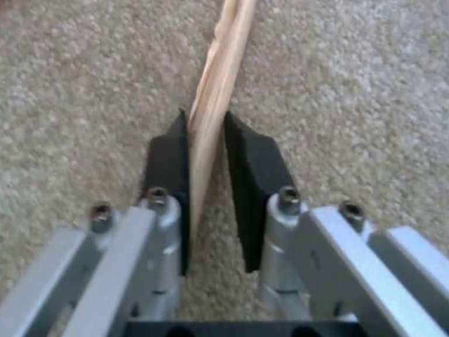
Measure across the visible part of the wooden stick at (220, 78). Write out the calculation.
True size ≈ 1.5 cm
Edges: (203, 74), (234, 82)
Apparent size = √((234 - 203)² + (82 - 74)²) = 32 px
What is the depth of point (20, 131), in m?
0.122
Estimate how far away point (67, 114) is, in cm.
12.6
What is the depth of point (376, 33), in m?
0.151
